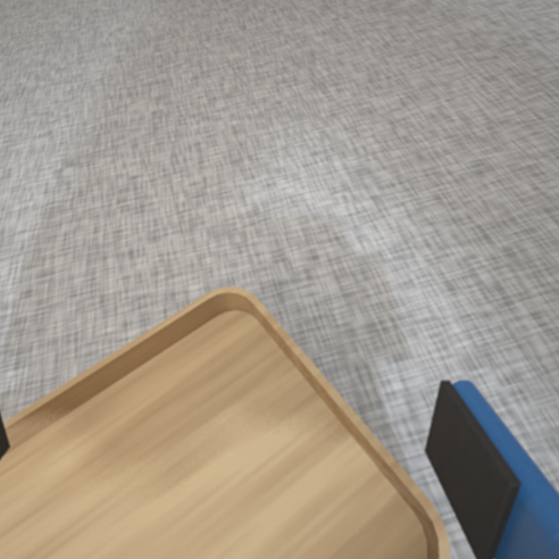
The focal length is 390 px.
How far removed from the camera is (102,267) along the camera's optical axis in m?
0.198

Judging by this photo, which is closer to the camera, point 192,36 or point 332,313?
point 332,313

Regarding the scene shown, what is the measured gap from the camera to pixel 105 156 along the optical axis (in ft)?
0.826

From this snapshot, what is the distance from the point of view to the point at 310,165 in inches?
8.97

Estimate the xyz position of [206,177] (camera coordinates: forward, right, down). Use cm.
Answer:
(23.0, -4.3, -6.0)

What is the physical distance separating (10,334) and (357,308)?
160 mm

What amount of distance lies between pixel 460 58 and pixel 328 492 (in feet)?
0.949

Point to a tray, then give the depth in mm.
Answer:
(198, 476), 137 mm

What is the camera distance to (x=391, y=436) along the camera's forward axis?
142mm

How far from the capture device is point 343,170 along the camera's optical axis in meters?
0.222

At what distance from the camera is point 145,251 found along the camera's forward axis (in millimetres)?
202

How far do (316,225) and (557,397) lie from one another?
0.120 metres

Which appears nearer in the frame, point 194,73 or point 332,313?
point 332,313

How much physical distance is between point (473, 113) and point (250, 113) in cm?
13.9

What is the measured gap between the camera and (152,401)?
153 millimetres

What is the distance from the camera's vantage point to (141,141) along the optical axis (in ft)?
0.844

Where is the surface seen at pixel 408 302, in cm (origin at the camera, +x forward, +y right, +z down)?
(17.1, 5.5, 1.0)
